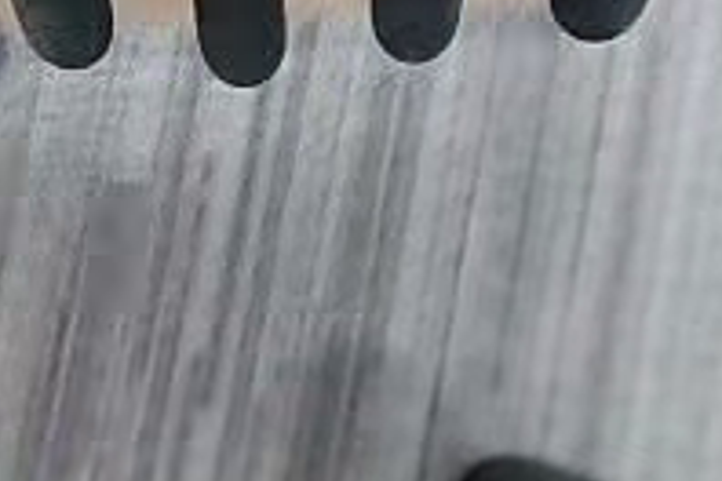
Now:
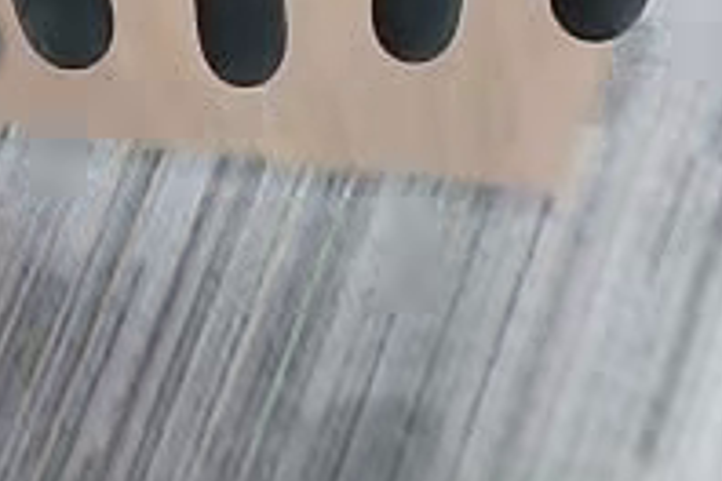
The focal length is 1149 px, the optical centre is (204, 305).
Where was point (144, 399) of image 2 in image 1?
[237, 291]
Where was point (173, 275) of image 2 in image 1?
[245, 162]
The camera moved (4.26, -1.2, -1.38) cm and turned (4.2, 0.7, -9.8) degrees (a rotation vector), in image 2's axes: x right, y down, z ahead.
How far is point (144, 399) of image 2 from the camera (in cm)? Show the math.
In image 1: (237, 291)
Lens distortion: small
With the camera's turn undone = (237, 291) rotated by (-4.2, -0.7, 9.8) degrees = (218, 380)
Shift in x = 218 - 144 = 74 px
Pixels from centre = 218 - 204 = 14 px
Depth = (focal length * move right - pixels from centre * move ahead) / shift = (1149 * 4.26 - 14 * (-1.38)) / 74 = (4894.74 - (-19.32)) / 74 = 4914.06 / 74 = 66.4 cm
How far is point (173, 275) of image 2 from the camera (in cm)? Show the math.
In image 1: (245, 162)
Lens distortion: small
With the camera's turn undone = (245, 162) rotated by (-4.2, -0.7, 9.8) degrees = (247, 254)
Shift in x = 247 - 173 = 74 px
Pixels from centre = 247 - 204 = 43 px
Depth = (focal length * move right - pixels from centre * move ahead) / shift = (1149 * 4.26 - 43 * (-1.38)) / 74 = (4894.74 - (-59.34)) / 74 = 4954.08 / 74 = 66.9 cm
